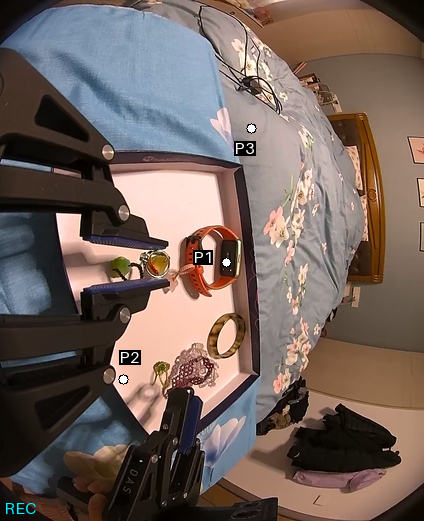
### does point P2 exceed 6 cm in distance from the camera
Yes

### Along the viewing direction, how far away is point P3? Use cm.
33.3

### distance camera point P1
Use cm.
22.0

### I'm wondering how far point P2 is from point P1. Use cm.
16.0

